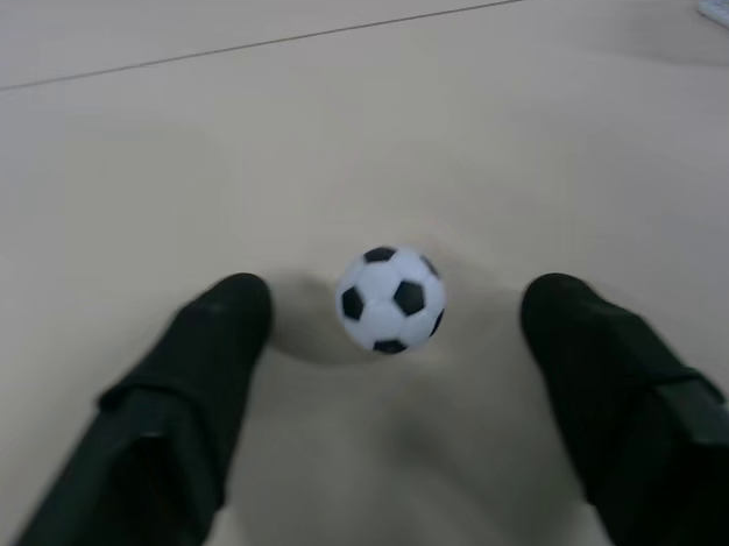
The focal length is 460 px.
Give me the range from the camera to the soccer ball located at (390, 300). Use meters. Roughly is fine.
Roughly 0.09 m from the viewpoint.

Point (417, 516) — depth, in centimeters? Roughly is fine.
I'd estimate 8 cm.

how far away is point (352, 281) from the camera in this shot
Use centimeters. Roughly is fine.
9 cm from the camera.

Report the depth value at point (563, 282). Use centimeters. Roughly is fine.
Looks like 9 cm.

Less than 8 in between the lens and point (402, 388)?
Yep

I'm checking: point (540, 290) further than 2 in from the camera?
Yep

